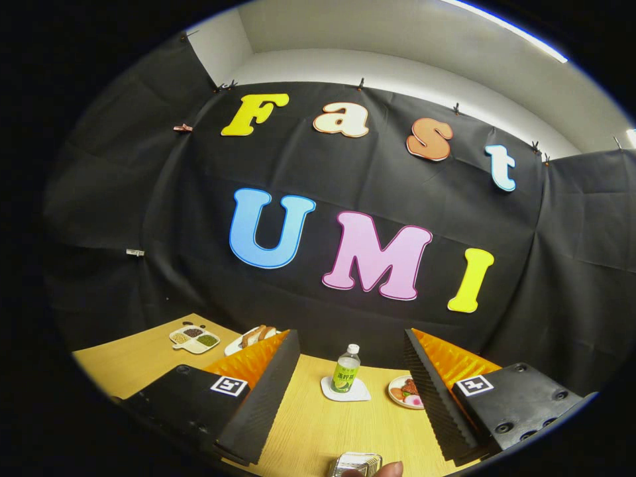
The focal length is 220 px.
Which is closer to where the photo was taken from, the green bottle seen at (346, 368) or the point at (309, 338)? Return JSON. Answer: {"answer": "green bottle seen at (346, 368)"}
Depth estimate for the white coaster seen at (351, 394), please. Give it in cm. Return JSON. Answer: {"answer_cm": 45.5}
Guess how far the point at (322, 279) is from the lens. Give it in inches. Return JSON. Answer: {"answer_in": 30.7}
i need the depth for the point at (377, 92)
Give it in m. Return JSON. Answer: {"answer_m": 0.789}
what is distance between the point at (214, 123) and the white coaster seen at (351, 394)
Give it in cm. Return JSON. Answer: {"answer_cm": 145.2}
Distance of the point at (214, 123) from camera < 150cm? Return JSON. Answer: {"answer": true}
